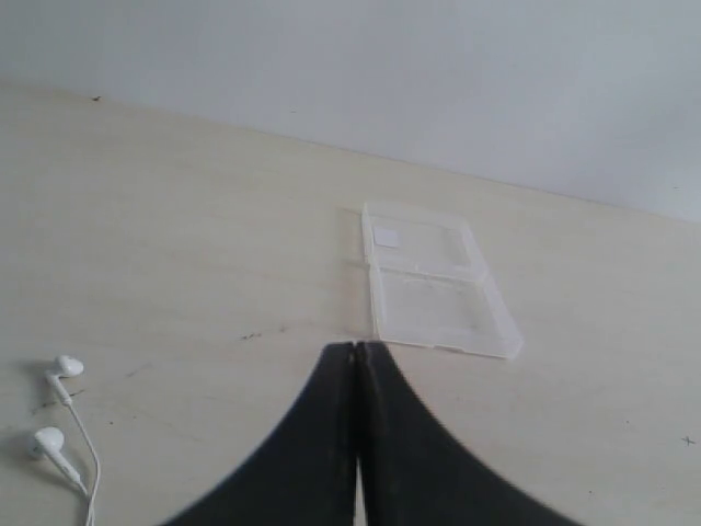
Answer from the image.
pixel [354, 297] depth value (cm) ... 43.9
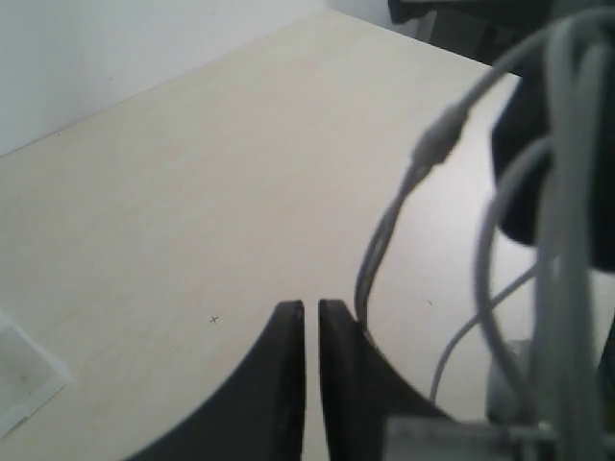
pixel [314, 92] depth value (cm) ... 79.6
